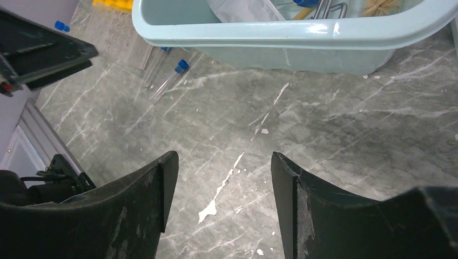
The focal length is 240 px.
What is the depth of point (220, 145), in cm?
30.9
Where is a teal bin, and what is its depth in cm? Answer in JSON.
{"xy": [349, 45], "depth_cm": 12.0}
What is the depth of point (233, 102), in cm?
30.7
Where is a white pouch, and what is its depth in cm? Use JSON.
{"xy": [234, 11], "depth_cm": 26.4}
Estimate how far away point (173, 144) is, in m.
0.35
